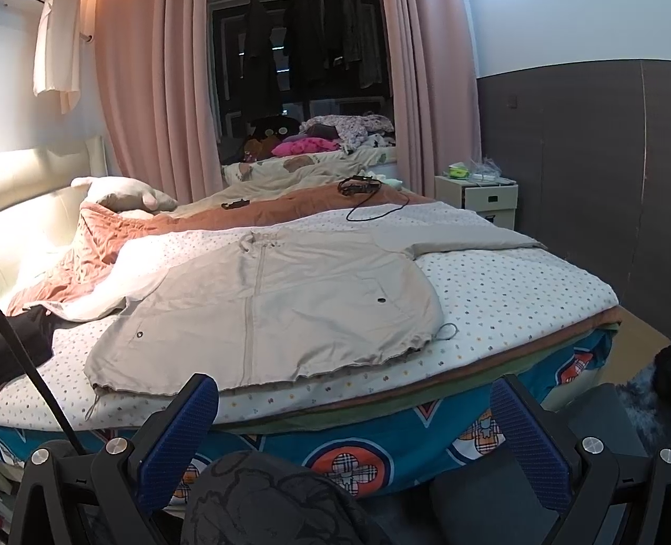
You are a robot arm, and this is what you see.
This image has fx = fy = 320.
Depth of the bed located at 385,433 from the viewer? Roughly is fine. 0.47 meters
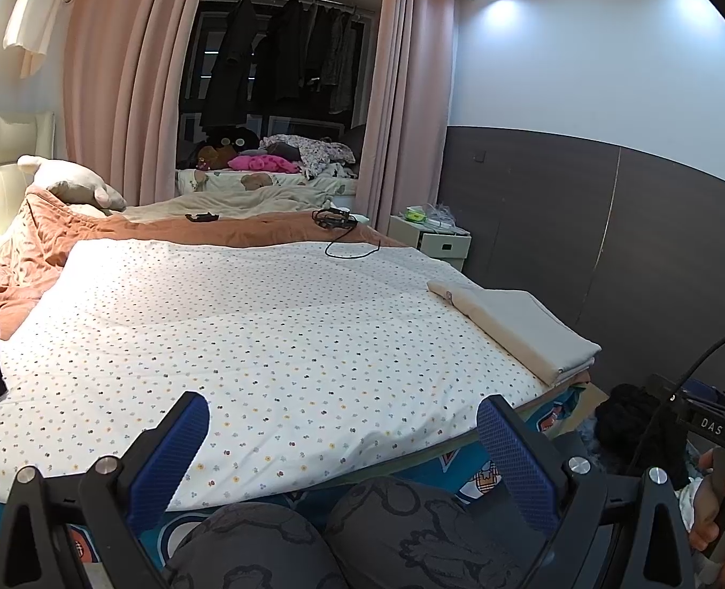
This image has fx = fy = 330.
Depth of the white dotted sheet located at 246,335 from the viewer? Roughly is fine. 0.57 meters
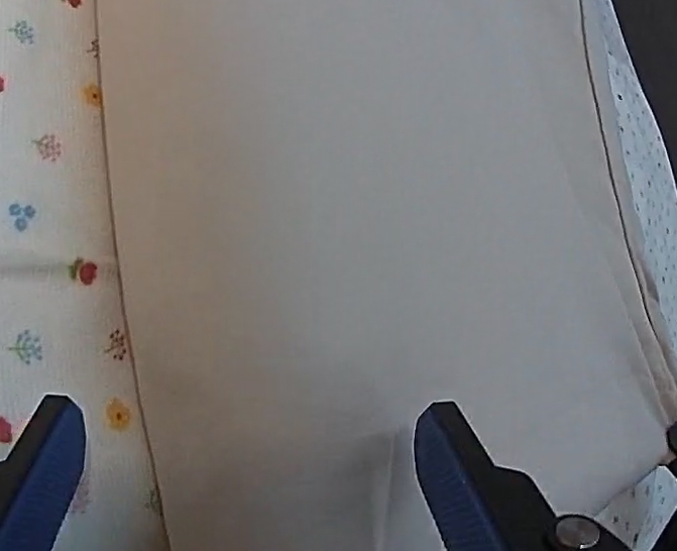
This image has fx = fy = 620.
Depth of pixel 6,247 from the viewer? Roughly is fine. 0.13 meters
